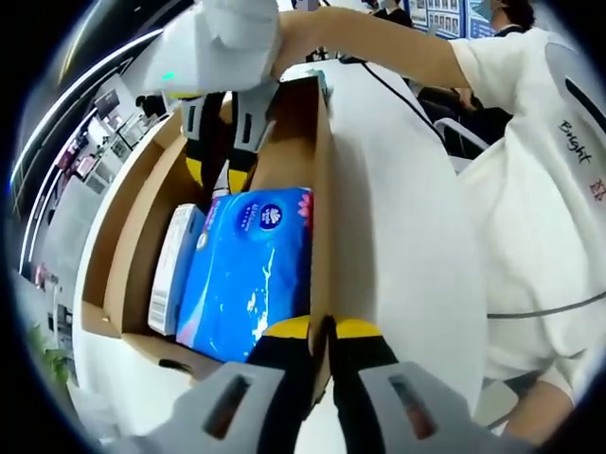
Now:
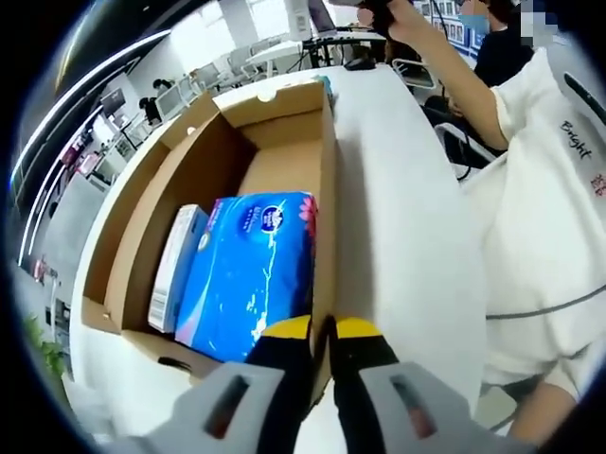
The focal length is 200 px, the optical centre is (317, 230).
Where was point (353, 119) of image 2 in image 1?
[349, 114]
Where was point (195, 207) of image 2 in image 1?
[192, 206]
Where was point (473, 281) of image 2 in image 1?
[472, 274]
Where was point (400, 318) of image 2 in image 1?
[400, 312]
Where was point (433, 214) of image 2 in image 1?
[431, 208]
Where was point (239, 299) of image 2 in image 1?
[239, 299]
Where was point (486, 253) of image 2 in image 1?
[484, 246]
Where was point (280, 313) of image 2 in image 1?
[281, 312]
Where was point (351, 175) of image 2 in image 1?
[348, 170]
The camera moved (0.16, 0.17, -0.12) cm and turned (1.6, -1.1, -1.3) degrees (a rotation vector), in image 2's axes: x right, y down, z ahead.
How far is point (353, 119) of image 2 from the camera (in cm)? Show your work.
Match in image 1: (349, 114)
Lens distortion: too large to triangulate
Depth by eye ≈ 29.9 cm
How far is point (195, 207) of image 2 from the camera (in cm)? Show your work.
Match in image 1: (192, 206)
Lens distortion: too large to triangulate
Depth by eye ≈ 15.8 cm
